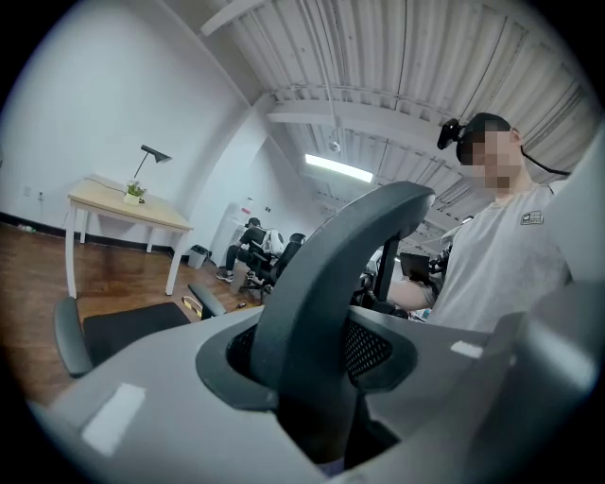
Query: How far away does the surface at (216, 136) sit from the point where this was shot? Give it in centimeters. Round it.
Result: 159 cm.
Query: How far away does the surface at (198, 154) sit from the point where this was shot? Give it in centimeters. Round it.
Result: 151 cm.
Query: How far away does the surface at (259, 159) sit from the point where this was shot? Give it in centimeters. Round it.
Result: 251 cm.
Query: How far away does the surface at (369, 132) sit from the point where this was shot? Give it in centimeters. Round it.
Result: 142 cm.
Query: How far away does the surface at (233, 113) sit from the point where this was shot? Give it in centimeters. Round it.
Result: 159 cm.
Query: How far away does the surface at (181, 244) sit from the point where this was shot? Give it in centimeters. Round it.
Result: 101 cm.
